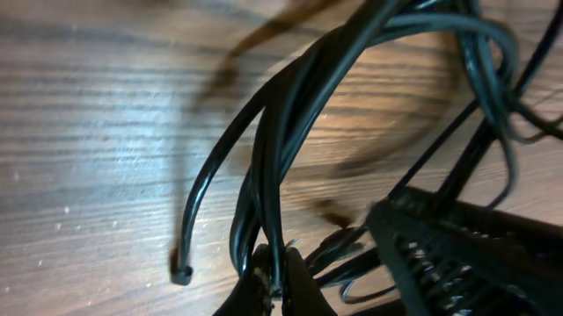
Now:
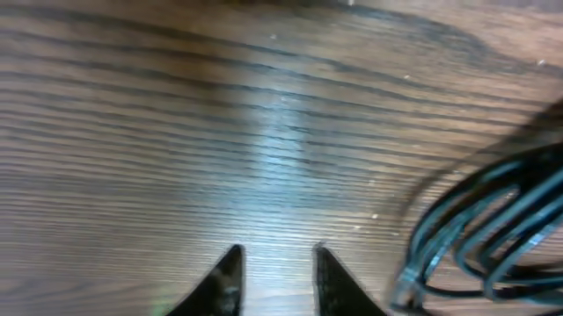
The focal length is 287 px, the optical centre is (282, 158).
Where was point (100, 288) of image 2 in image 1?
out of view
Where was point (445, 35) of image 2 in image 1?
out of view
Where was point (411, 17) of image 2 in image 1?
out of view
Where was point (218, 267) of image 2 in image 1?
on the gripper
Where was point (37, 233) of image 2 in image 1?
out of view
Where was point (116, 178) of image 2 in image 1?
out of view
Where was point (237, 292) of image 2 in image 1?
on the gripper
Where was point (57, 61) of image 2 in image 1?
out of view
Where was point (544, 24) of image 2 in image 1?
out of view
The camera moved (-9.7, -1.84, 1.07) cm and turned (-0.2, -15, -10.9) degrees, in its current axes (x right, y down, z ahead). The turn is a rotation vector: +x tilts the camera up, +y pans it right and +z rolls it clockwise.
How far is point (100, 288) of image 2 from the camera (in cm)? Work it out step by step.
In image 1: out of view, so can't triangulate
Depth by eye ≈ 17.3 cm
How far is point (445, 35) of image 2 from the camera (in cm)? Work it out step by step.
In image 1: out of view, so can't triangulate
Depth by eye ≈ 6.9 cm
